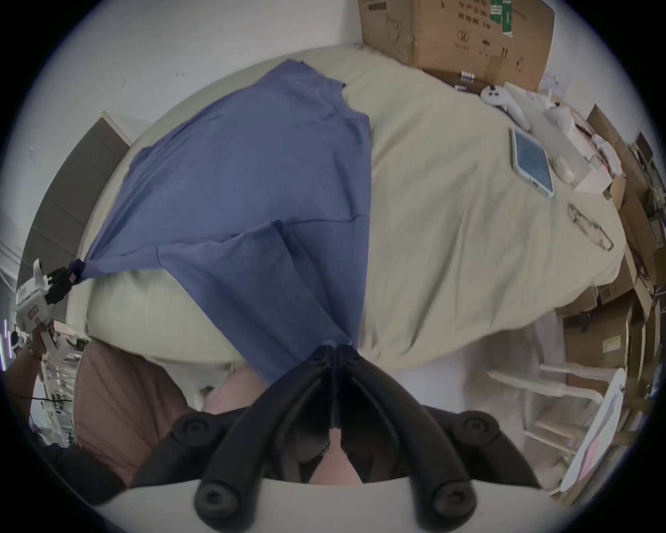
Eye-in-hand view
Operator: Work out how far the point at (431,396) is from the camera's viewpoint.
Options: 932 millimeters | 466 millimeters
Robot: 466 millimeters
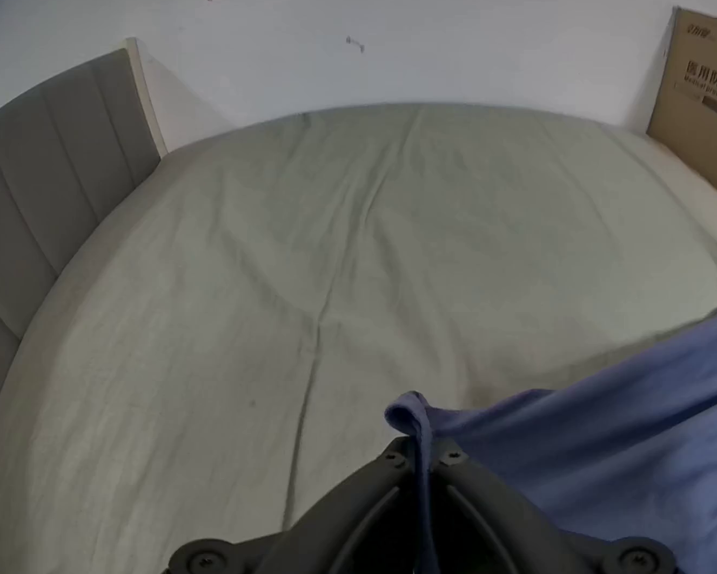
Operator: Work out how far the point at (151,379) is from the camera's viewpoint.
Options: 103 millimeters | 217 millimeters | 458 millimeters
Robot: 217 millimeters
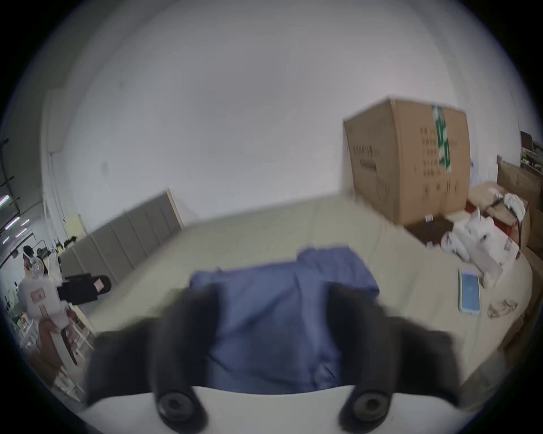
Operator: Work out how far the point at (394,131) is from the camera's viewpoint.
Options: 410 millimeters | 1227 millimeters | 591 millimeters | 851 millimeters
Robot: 410 millimeters
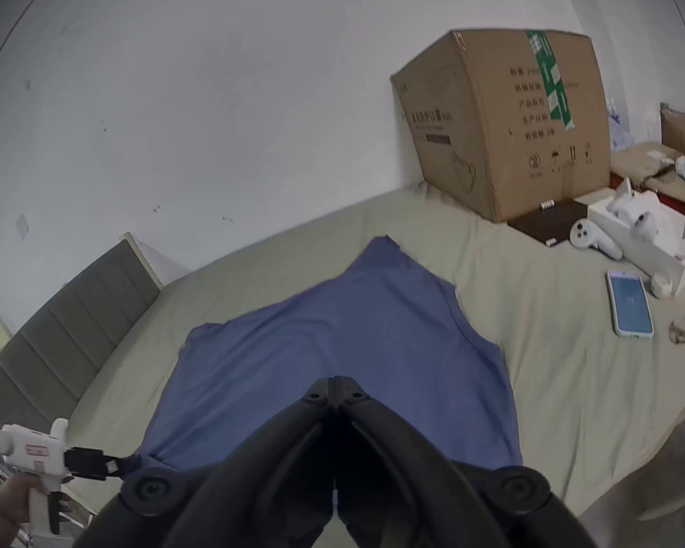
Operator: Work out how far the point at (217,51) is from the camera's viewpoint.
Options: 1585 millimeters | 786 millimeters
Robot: 786 millimeters
